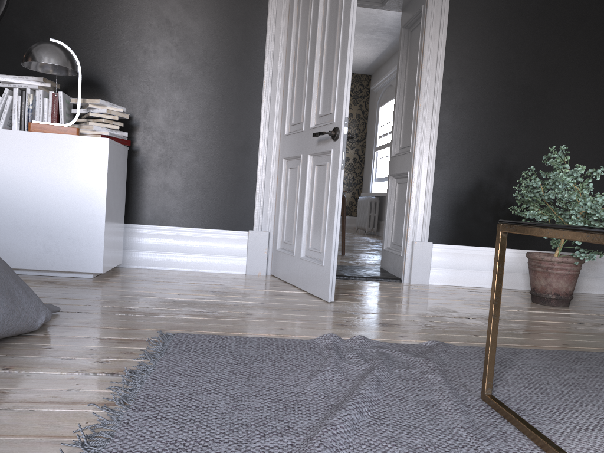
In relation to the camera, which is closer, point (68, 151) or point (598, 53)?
point (68, 151)

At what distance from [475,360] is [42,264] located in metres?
2.59

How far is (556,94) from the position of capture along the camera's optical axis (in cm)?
423

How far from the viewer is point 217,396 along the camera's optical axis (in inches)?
58.7

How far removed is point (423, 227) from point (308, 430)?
3.04m

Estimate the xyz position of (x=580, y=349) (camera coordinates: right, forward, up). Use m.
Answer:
(1.27, 2.39, -0.51)

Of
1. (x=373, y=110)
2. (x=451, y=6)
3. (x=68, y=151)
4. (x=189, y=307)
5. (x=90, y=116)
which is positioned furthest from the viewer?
(x=373, y=110)

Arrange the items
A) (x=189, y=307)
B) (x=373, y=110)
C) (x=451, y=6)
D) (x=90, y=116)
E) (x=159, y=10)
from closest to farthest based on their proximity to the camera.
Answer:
(x=189, y=307) → (x=90, y=116) → (x=159, y=10) → (x=451, y=6) → (x=373, y=110)

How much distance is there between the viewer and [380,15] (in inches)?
356

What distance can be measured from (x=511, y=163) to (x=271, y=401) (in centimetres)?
344

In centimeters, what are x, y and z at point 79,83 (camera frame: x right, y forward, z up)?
(-141, 333, 98)

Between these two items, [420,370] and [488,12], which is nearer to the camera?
[420,370]

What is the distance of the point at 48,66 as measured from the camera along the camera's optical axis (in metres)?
3.38

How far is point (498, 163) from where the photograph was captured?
13.8 feet

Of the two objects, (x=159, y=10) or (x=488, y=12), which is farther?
(x=488, y=12)

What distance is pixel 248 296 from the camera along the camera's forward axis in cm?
310

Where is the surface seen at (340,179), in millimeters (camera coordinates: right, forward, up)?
(224, 3037, 336)

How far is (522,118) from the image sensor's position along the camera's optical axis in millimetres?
4207

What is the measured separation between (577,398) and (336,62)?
2.25 m

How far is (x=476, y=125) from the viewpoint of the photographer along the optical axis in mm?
4166

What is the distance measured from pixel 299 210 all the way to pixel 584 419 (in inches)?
90.7

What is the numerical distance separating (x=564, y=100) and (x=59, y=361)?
4.15 m

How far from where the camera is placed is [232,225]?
399 cm
